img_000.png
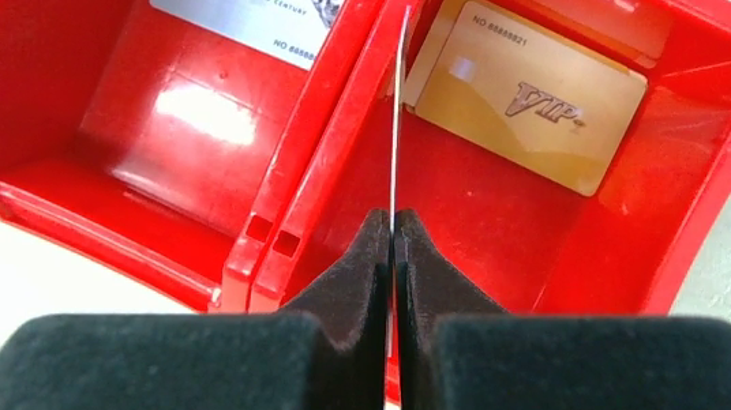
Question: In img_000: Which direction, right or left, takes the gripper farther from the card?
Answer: left

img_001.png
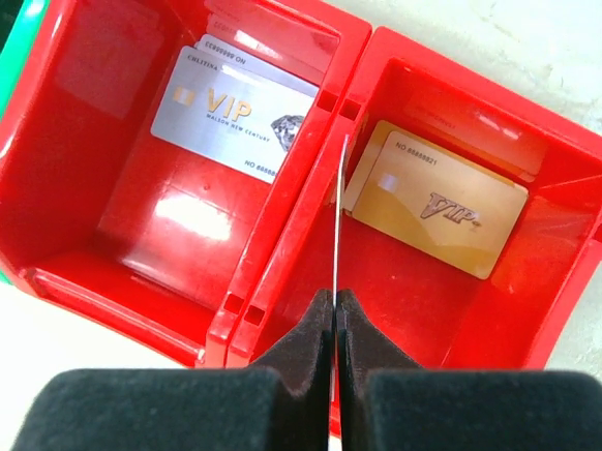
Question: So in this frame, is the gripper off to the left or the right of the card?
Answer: left

